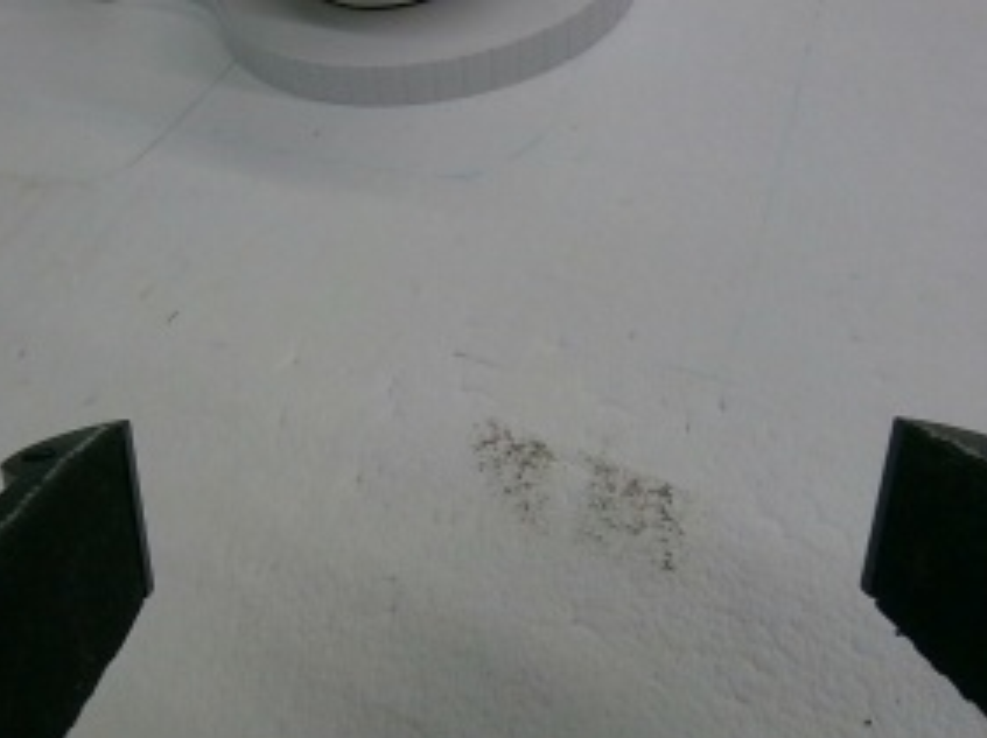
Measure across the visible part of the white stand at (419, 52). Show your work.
Real span ≈ 12.9 cm
Endpoints: (232, 52), (582, 52)
Span in the image = 582 − 232 = 350 px
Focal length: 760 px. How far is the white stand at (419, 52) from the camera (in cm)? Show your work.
Depth = focal length × real span ÷ span in the image = 760 × 12.9 ÷ 350 = 28.0 cm
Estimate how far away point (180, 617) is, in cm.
16.5
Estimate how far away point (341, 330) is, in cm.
20.6
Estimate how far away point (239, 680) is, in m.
0.155
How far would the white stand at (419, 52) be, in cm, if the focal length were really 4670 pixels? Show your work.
Depth = focal length × real span ÷ span in the image = 4670 × 12.9 ÷ 350 = 172.1 cm
